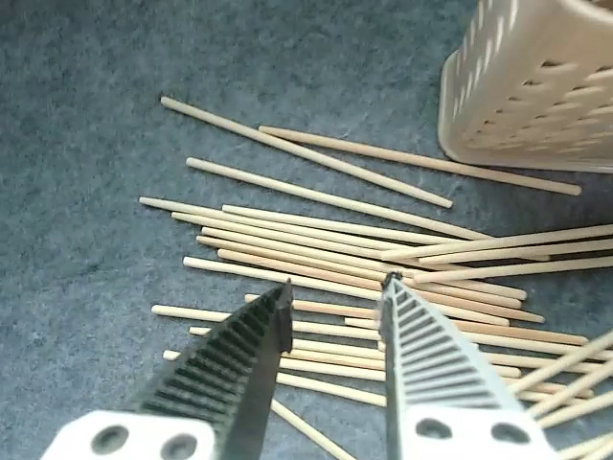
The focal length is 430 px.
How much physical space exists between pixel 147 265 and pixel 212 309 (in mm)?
51

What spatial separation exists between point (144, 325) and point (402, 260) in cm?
16.4

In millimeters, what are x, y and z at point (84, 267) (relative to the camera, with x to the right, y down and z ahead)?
(-142, 24, 280)

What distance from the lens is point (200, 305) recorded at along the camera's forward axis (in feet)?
0.880

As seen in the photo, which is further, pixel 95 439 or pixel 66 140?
pixel 66 140

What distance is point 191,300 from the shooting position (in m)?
0.269

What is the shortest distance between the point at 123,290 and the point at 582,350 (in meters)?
0.270

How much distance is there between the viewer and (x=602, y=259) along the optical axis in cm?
23.8

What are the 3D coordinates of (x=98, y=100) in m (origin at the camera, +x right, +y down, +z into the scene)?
(-0.138, -0.087, 0.290)

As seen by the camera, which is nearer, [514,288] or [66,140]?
[514,288]

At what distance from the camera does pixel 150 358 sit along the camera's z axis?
0.269 meters

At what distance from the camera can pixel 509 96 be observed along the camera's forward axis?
16.5 centimetres

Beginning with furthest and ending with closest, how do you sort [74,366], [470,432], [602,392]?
[74,366], [602,392], [470,432]

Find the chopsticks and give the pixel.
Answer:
(316, 231)

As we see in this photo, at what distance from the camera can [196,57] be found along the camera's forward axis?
284 millimetres

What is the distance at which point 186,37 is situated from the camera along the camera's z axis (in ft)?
0.941

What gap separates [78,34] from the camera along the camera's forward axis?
0.973ft

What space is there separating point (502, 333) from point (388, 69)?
170 millimetres
